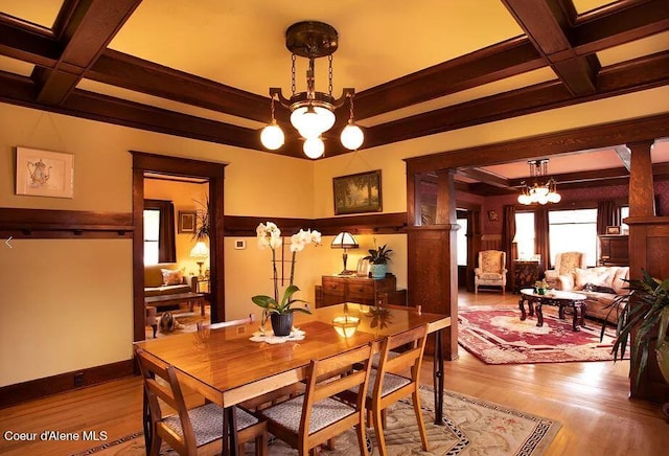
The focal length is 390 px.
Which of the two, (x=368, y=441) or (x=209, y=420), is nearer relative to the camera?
(x=209, y=420)

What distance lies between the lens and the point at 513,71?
2982 mm

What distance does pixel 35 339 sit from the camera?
3.32m

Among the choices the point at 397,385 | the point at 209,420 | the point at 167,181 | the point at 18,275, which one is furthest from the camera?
the point at 167,181

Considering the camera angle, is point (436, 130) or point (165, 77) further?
point (436, 130)

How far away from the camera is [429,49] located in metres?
2.96

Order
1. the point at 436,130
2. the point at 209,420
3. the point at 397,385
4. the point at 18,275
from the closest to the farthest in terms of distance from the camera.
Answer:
the point at 209,420 → the point at 397,385 → the point at 18,275 → the point at 436,130

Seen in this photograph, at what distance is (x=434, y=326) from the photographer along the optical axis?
2.64 meters

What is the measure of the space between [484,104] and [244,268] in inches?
130

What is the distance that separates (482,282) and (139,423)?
821 cm

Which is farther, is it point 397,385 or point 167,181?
point 167,181

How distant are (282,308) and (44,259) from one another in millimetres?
2499

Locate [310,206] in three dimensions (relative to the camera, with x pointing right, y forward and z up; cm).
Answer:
(-34, 566, 31)

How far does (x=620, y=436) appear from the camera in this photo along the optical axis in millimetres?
2617

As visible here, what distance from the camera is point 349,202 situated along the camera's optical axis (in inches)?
204

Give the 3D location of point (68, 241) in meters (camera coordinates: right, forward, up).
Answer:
(-2.42, 3.52, -0.12)

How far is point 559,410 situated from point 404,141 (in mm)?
3089

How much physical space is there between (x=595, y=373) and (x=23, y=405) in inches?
204

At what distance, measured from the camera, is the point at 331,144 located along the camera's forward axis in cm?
534

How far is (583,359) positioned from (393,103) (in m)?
3.48

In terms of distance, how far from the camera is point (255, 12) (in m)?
2.43

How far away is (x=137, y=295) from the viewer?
12.8 ft

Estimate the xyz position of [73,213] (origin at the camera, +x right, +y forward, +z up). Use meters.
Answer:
(-2.39, 3.55, 0.13)
